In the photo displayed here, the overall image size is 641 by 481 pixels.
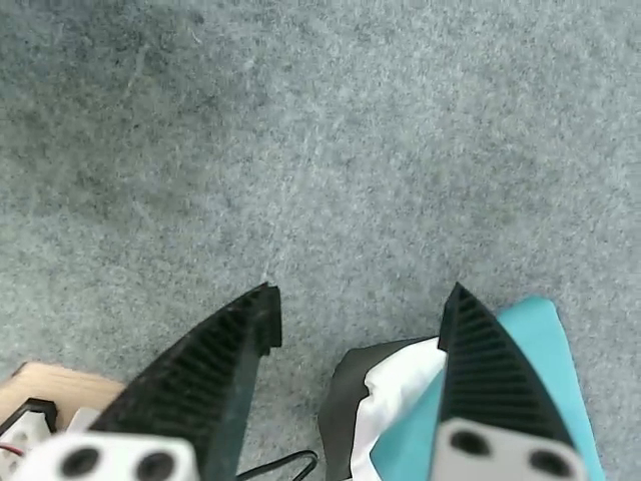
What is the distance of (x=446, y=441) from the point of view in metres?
0.077

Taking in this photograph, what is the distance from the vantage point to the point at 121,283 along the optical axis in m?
0.263

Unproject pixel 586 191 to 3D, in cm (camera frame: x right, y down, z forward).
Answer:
(19.0, -3.0, 32.0)

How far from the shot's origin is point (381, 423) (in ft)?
0.869

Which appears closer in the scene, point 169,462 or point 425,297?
point 169,462

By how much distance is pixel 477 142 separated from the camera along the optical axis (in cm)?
29.5

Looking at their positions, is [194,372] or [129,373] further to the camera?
[129,373]

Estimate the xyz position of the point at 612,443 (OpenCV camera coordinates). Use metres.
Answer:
(0.237, 0.166, 0.360)

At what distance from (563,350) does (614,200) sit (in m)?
0.125

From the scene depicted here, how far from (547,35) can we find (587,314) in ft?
0.647

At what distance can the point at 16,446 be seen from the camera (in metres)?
0.251

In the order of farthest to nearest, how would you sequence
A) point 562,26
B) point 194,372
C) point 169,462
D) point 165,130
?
point 562,26, point 165,130, point 194,372, point 169,462

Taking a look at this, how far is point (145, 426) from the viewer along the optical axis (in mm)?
82

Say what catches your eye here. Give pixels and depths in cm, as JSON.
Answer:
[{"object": "dark cloth", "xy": [346, 392], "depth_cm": 28.5}, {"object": "white cloth", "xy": [401, 385], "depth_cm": 26.6}, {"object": "teal shirt", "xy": [553, 357], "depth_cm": 27.3}]

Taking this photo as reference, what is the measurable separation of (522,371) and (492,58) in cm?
25.1

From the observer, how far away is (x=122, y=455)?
0.074 meters

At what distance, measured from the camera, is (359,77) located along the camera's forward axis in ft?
0.900

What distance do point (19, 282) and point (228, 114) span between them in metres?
0.148
